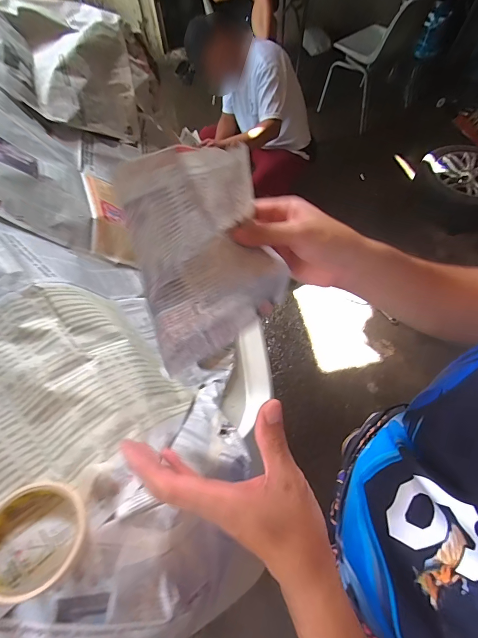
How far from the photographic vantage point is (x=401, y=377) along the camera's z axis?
1350mm

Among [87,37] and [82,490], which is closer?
[82,490]

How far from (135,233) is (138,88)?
98.9 cm

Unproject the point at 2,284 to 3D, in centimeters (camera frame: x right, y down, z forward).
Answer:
(-31.7, -4.6, 44.1)

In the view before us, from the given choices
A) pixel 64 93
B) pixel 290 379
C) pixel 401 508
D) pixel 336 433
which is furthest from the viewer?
pixel 290 379

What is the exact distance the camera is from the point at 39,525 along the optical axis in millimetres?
312

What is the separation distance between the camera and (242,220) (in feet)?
1.068

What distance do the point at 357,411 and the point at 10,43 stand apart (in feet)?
5.121

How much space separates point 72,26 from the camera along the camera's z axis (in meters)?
0.913

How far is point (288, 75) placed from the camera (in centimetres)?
140.6

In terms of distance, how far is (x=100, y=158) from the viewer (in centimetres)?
88.4

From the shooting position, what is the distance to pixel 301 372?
4.759 ft

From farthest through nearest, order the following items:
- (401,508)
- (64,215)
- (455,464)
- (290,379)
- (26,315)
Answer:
(290,379) > (64,215) > (26,315) > (401,508) > (455,464)

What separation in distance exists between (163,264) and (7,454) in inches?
11.08

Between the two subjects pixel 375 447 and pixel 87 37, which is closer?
pixel 375 447

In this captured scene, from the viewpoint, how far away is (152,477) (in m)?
0.244

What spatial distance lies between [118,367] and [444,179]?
1925mm

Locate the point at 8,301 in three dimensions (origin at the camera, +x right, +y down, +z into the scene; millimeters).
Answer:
(-303, -23, 433)

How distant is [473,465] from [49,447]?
0.403 meters

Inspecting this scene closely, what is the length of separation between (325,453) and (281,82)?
4.963ft

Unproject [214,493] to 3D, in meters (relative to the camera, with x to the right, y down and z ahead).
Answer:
(-0.017, 0.123, 0.232)

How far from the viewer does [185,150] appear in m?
0.254

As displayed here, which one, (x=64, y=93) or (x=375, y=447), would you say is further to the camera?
(x=64, y=93)
